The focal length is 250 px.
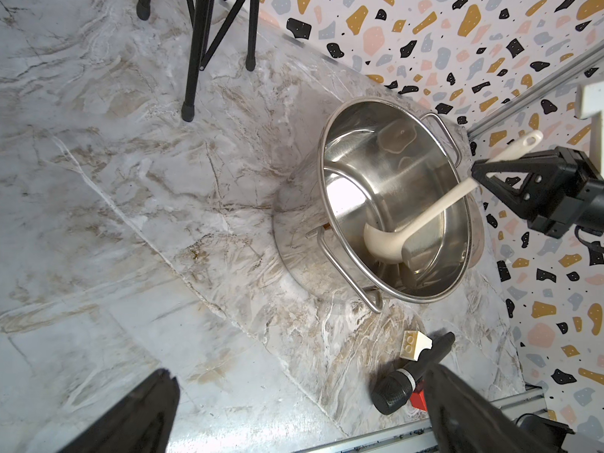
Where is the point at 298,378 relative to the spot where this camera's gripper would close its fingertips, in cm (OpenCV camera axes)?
(-0.5, 15.3, 26.9)

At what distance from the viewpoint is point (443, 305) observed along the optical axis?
550mm

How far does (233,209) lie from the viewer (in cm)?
38.9

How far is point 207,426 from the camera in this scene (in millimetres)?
297

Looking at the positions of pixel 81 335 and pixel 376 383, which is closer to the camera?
pixel 81 335

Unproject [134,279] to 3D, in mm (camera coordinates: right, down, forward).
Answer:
(-203, 61, 305)

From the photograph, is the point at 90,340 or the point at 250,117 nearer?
the point at 90,340

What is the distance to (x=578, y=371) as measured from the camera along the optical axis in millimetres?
582

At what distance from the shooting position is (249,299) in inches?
14.28

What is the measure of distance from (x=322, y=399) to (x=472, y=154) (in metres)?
0.880

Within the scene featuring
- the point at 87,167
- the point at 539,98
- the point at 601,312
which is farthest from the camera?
the point at 539,98

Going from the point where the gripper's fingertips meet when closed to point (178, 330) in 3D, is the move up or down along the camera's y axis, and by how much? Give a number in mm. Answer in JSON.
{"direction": "down", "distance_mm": 67}

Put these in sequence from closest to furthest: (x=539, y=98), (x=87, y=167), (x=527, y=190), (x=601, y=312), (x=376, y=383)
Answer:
(x=527, y=190) → (x=87, y=167) → (x=376, y=383) → (x=601, y=312) → (x=539, y=98)

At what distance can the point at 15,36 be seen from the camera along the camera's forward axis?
12.71 inches

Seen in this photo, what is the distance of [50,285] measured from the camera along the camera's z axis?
0.269 meters

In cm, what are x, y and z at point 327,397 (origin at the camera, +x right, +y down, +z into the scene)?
(3.8, 24.2, 37.4)

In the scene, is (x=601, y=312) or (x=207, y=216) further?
(x=601, y=312)

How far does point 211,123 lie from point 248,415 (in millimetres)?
403

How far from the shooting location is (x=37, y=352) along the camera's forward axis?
25.0 cm

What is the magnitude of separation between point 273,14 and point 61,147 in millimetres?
472

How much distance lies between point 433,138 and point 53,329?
20.99 inches

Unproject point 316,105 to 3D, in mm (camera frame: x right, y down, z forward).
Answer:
(29, -235, 541)

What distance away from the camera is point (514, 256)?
72.6cm

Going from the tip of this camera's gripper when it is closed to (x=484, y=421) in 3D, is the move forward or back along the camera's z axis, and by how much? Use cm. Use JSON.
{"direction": "back", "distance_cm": 2.9}

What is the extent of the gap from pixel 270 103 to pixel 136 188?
275mm

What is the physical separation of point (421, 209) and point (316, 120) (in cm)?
26.6

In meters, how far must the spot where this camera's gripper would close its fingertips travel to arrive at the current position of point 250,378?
0.285
